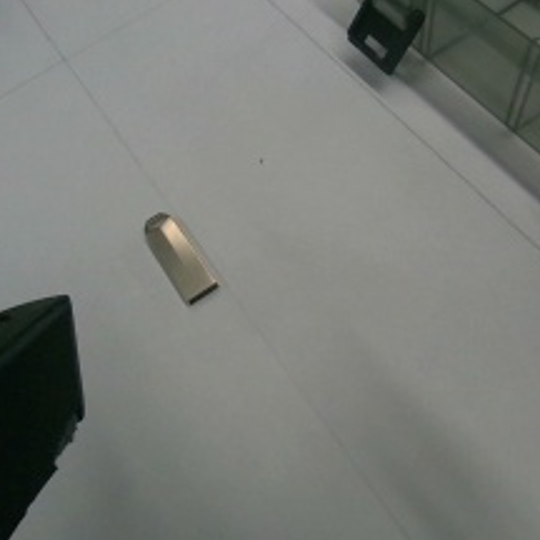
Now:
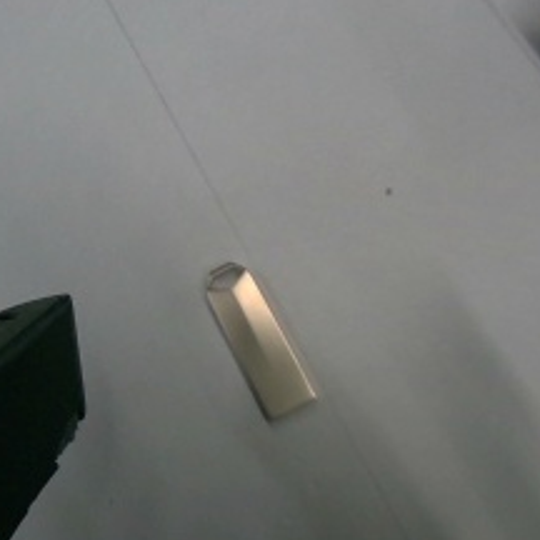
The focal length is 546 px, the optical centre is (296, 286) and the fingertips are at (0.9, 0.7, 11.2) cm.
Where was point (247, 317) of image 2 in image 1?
[171, 244]
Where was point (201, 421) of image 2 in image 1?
[142, 311]
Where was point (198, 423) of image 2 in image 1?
[141, 313]
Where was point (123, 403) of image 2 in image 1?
[94, 309]
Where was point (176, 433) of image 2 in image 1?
[126, 322]
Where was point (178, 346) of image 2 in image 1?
[127, 268]
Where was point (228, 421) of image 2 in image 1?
[161, 309]
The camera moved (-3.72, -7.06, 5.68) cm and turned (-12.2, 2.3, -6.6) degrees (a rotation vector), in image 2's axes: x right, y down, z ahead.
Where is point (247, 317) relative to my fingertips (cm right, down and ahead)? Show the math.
In image 1: (171, 244)
Lens distortion: small
Without the rotation = (171, 244) rotated by (12.2, -2.3, 6.6) degrees = (155, 106)
Shift in y = 106 - 317 = -211 px
Pixels from centre = 106 - 286 = -180 px
Depth = (focal length * move down - pixels from centre * move ahead) / shift = (546 * (-7.06) - (-180) * 5.68) / (-211) = (-3854.76 - (-1022.4)) / (-211) = -2832.36 / (-211) = 13.4 cm
Right of the camera = (x - centre x) * depth / focal length = (247 - 296) * 13.4 / 546 = -1.2 cm
Down from the camera = (y - centre y) * depth / focal length = (317 - 286) * 13.4 / 546 = 0.8 cm
Offset = (right, down, depth) - fingertips = (-1.2, 0.8, 13.4) - (0.9, 0.7, 11.2) = (-2.1, 0.1, 2.2) cm
Is that point where the fingertips would close? no
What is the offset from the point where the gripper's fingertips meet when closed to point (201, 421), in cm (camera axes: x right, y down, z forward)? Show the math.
In image 1: (142, 311)
Lens distortion: small
Without the rotation = (142, 311) rotated by (12.2, -2.3, 6.6) degrees = (120, 174)
Shift in y = 174 - 421 = -247 px
Pixels from centre = 174 - 286 = -112 px
Depth = (focal length * move down - pixels from centre * move ahead) / shift = (546 * (-7.06) - (-112) * 5.68) / (-247) = (-3854.76 - (-636.16)) / (-247) = -3218.6 / (-247) = 13.0 cm
Right of the camera = (x - centre x) * depth / focal length = (201 - 296) * 13.0 / 546 = -2.3 cm
Down from the camera = (y - centre y) * depth / focal length = (421 - 286) * 13.0 / 546 = 3.2 cm
Offset = (right, down, depth) - fingertips = (-2.3, 3.2, 13.0) - (0.9, 0.7, 11.2) = (-3.2, 2.5, 1.8) cm
Is that point where the fingertips would close? no
